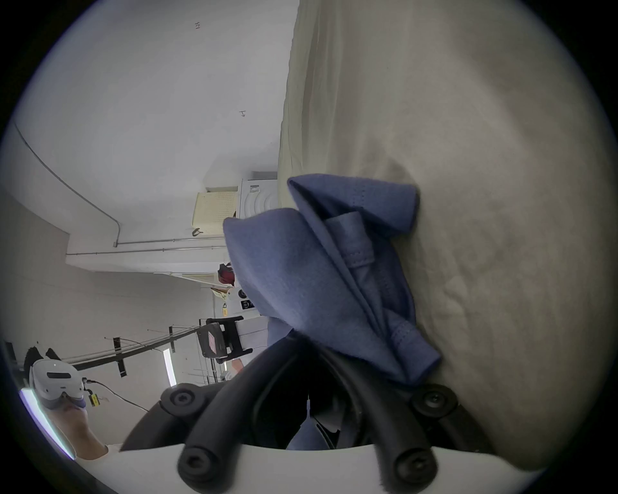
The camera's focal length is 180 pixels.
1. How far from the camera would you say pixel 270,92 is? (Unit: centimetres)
79.8 centimetres
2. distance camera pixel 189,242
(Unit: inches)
81.2 inches
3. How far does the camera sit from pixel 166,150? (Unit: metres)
1.030 metres
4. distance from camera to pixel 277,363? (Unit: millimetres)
66 millimetres
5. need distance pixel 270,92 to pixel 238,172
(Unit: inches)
33.6 inches
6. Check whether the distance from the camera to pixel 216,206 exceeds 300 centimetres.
no
